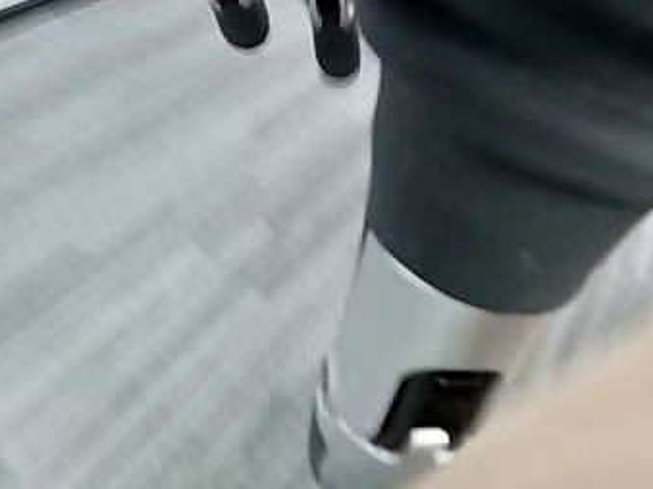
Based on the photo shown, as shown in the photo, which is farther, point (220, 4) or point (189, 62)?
point (189, 62)

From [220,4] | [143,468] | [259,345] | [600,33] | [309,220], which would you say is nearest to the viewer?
[600,33]

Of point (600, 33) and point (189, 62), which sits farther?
point (189, 62)

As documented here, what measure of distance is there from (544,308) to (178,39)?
101.7 centimetres

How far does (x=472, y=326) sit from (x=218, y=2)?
0.127m

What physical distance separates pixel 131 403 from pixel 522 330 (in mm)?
667

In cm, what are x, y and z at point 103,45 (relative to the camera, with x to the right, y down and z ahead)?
(-34.0, -30.7, 94.7)

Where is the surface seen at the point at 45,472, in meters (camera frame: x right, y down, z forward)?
(-0.274, 0.223, 0.633)

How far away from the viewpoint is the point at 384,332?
0.097 meters

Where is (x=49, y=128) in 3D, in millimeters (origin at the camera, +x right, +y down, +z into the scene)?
(-370, -158, 841)

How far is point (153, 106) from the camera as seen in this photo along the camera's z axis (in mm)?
917

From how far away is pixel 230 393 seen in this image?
2.391 feet

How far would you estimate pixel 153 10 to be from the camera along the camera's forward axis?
101.9 cm

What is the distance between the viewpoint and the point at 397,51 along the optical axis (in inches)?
2.55

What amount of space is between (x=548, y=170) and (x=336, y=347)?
0.063 meters

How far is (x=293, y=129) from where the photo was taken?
98.4cm

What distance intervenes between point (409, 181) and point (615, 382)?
0.521ft

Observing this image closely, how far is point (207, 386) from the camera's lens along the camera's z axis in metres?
0.725

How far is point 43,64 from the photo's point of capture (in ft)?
2.926

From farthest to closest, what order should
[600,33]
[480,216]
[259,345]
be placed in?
1. [259,345]
2. [480,216]
3. [600,33]

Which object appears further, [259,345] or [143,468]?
[259,345]

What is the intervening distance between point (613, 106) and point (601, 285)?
1055 millimetres

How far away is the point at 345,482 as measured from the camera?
131mm
